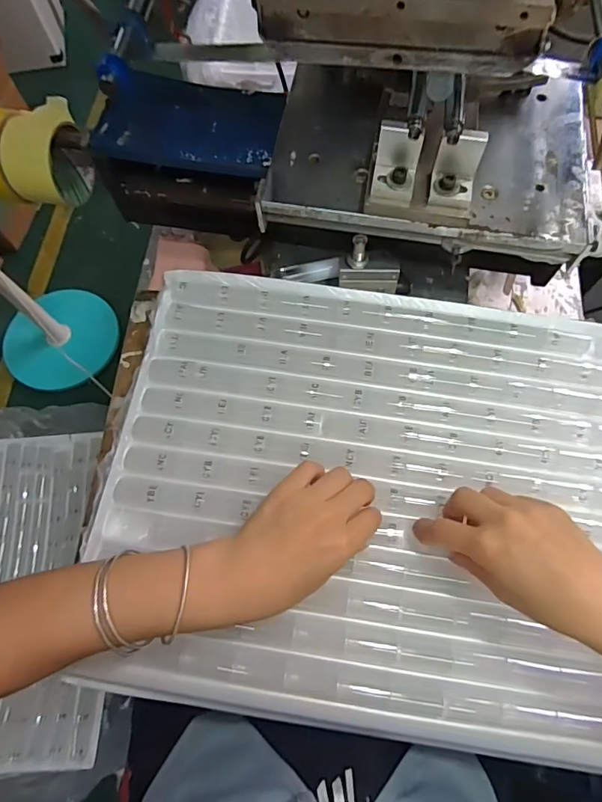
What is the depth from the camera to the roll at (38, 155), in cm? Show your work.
Edge pixels: (51, 96), (51, 204)
Actual size parallel to the image plane ≈ 11.5 cm
Size in pixels = 204 - 96 = 108 px
Focal length ≈ 460 px
Depth = focal length × actual size / size in pixels = 460 × 11.5 / 108 = 49.0 cm
